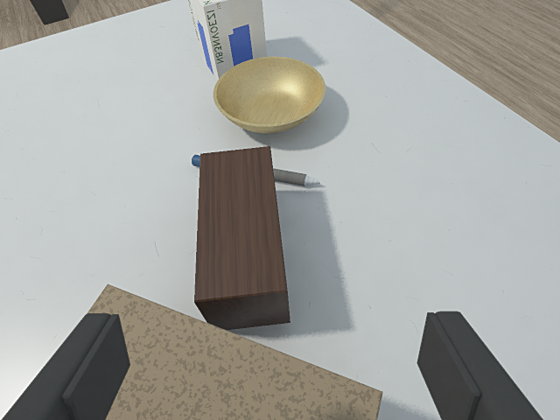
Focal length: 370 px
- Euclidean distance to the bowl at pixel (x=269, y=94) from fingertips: 30.3cm.
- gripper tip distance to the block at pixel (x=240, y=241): 11.8cm.
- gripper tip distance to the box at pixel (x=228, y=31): 32.0cm.
